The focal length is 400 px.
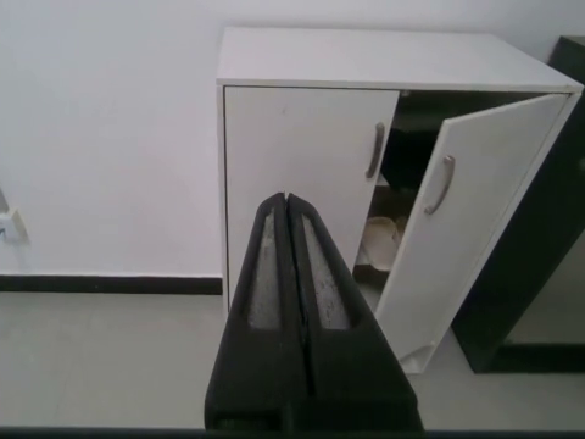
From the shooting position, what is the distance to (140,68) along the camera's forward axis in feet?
2.394

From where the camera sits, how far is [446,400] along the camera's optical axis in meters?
0.979

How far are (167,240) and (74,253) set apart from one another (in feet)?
0.827

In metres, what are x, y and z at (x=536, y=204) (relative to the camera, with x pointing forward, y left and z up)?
(0.811, -0.462, 0.029)

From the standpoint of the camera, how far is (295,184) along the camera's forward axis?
0.603 metres

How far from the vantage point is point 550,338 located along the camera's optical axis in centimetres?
96.0

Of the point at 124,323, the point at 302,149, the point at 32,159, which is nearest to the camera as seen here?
the point at 302,149

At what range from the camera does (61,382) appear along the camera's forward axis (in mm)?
903

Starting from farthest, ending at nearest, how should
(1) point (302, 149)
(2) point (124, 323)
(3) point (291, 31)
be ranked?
1. (2) point (124, 323)
2. (3) point (291, 31)
3. (1) point (302, 149)

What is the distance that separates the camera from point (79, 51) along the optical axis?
698mm

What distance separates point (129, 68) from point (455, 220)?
625mm

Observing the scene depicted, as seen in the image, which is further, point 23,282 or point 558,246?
point 23,282

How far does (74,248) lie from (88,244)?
39 millimetres

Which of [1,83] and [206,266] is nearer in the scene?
[1,83]

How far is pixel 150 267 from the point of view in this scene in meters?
1.056

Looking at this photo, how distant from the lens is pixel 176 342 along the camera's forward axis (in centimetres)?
101.4

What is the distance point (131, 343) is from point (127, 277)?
0.177 meters

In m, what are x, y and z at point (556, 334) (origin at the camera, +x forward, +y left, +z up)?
(0.956, -0.589, -0.259)

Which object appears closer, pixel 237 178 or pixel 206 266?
pixel 237 178

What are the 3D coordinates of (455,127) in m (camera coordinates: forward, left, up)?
(0.507, -0.195, 0.111)

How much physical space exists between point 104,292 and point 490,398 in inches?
40.67

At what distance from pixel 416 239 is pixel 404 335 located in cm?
28.7

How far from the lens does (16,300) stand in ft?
3.443
